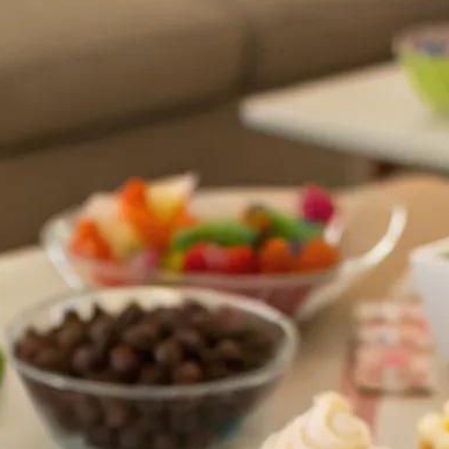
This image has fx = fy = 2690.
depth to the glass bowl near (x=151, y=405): 113.3 centimeters.
